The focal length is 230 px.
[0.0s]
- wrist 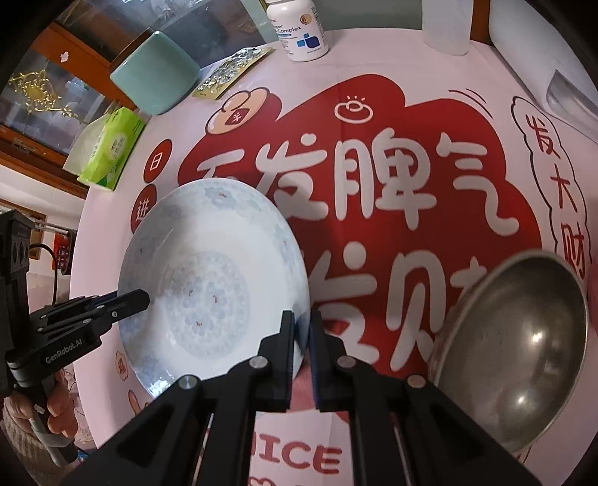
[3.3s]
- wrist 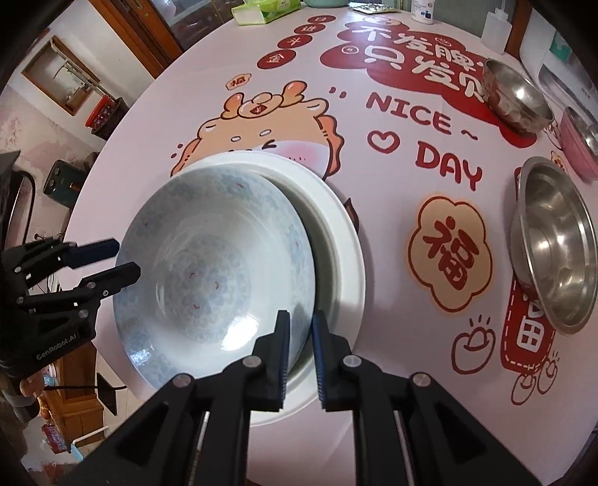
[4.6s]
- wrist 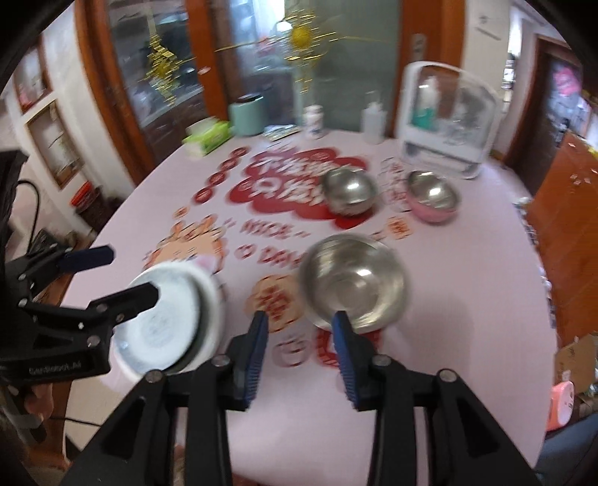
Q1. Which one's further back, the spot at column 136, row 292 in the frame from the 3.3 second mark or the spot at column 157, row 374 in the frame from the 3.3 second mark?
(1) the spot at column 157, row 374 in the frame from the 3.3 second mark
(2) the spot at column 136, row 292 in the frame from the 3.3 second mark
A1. 2

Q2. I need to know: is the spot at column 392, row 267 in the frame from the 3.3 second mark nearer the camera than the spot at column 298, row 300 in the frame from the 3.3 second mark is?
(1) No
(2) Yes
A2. 1

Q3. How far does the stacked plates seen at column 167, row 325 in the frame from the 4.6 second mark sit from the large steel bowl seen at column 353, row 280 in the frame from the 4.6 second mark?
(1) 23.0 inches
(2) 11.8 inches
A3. 2

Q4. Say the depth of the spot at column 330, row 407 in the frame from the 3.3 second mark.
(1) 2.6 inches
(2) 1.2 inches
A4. 1

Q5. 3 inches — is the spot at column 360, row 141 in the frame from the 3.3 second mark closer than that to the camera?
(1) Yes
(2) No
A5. 2

